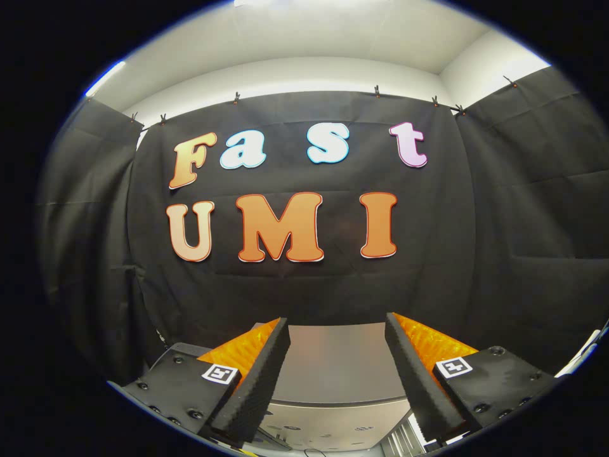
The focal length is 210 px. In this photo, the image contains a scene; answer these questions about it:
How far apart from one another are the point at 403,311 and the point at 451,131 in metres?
1.187

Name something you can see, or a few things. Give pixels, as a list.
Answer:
- small square black-and-white marker (220, 373)
- black woven cloth wall (526, 222)
- smooth grey flat-topped washing machine (335, 362)

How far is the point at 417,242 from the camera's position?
0.854m

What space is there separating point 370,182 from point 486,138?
2.533 feet

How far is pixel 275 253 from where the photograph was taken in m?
0.898

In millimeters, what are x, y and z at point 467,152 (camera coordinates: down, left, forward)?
(-520, -889, 830)

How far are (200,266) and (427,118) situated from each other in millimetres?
1565

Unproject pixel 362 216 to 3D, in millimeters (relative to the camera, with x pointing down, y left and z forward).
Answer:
(-60, -252, 882)

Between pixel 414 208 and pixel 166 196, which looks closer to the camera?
pixel 414 208

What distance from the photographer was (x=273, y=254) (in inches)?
35.34

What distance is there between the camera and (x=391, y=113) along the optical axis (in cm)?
92.2

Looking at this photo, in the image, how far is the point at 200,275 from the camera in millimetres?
939

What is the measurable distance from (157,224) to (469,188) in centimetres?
172.6

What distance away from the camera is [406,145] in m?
0.891

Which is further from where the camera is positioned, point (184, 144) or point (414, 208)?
point (184, 144)

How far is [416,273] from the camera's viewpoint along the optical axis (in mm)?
846

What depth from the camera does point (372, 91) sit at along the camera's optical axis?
38.51 inches
